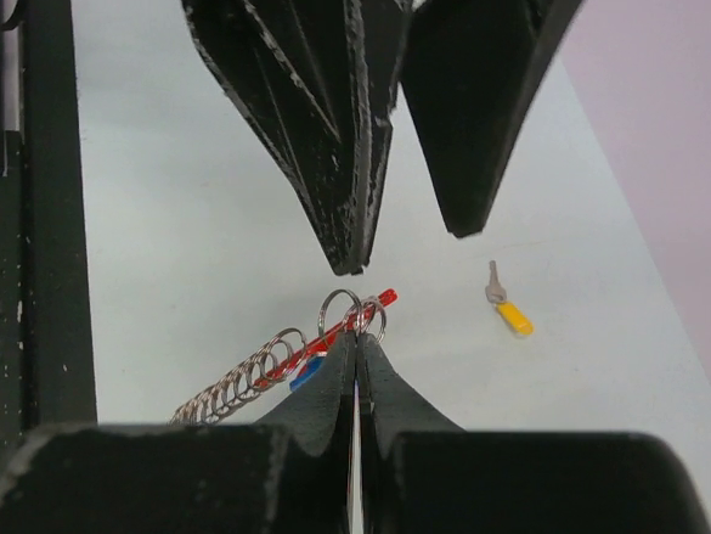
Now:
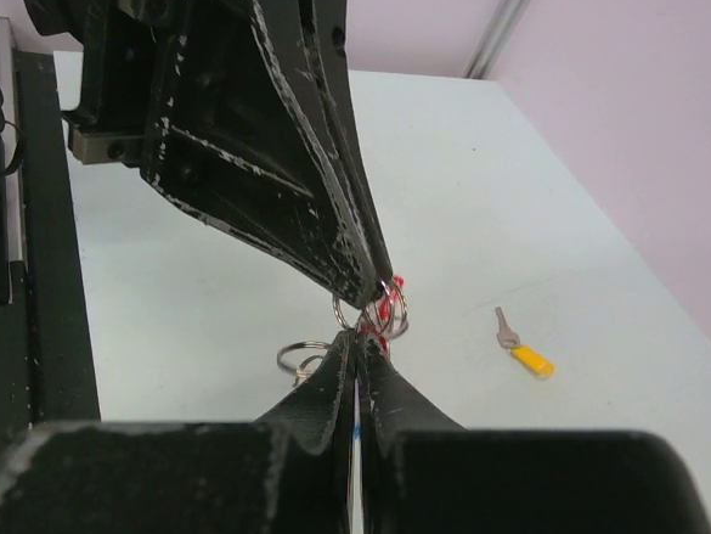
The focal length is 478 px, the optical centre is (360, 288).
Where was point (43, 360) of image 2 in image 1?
[35, 240]
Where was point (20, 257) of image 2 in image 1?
[16, 127]
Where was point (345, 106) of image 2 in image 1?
moved
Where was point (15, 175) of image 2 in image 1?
[14, 32]
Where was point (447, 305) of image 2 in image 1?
[445, 251]
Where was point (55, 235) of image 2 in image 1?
[55, 108]
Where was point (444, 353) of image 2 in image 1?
[432, 297]
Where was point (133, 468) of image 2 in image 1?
on the gripper
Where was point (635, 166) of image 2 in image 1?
[661, 140]
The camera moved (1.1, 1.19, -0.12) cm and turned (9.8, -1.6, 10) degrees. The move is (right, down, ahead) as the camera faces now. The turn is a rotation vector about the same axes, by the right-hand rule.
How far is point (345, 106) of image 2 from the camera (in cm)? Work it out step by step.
Same point in image 1: it moved, so can't triangulate
Depth by eye ~ 14.7 cm
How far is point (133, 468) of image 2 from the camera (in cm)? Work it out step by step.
Same point in image 1: it moves with the camera, so can't triangulate
Depth by eye ~ 3.3 cm
